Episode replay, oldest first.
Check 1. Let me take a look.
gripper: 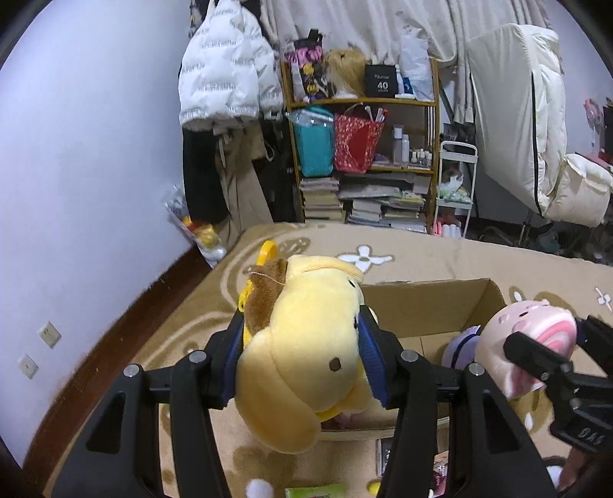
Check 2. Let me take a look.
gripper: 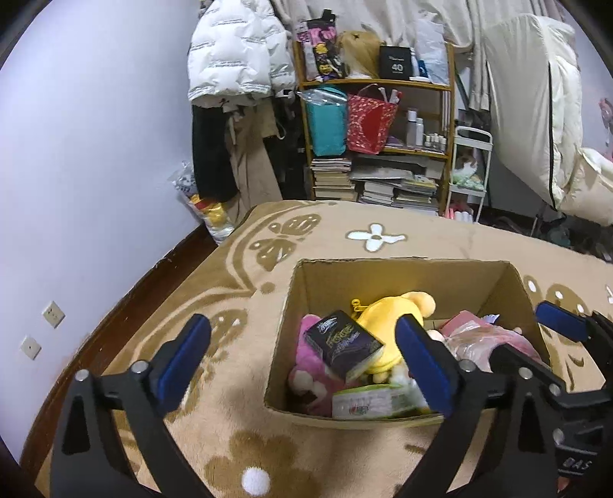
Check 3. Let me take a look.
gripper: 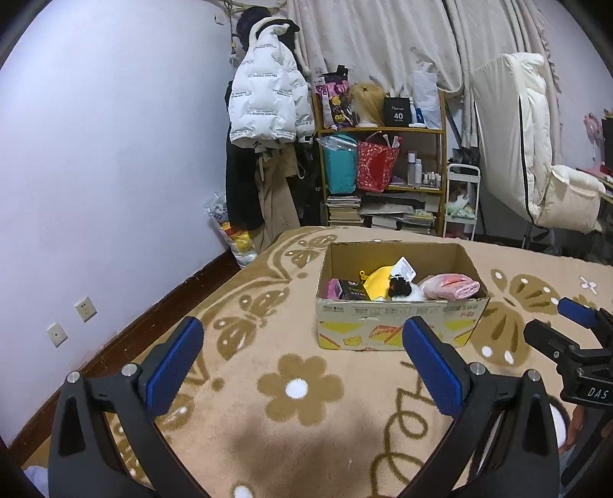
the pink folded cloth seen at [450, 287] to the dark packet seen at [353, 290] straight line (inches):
5.9
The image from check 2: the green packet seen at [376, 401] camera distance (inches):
5.6
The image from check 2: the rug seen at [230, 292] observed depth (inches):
14.8
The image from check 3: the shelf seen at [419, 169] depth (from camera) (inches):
46.0
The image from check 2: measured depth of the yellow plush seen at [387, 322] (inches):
8.3
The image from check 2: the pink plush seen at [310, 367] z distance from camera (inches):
7.7
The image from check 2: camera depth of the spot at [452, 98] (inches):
27.3
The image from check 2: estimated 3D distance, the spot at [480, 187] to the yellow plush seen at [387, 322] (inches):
40.7
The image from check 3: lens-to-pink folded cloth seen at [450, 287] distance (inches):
10.2
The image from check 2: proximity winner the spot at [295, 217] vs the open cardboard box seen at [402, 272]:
open cardboard box seen at [402, 272]
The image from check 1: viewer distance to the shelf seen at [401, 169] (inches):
38.8
